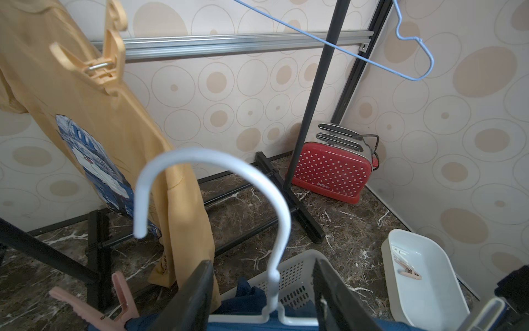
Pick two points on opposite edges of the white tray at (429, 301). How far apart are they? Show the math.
True size ≈ 18.5 cm
Edge pixels: (386, 286), (455, 275)
Apparent size = sqrt((455 - 386)^2 + (286 - 275)^2) = 70 px
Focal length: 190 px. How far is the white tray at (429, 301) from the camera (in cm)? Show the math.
Distance = focal length * true size / apparent size = 190 * 18.5 / 70 = 50.2 cm
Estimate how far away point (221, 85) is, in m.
0.53
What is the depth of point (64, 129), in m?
0.26
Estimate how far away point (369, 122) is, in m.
0.74
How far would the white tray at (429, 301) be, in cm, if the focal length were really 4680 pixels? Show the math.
Distance = focal length * true size / apparent size = 4680 * 18.5 / 70 = 1236.9 cm
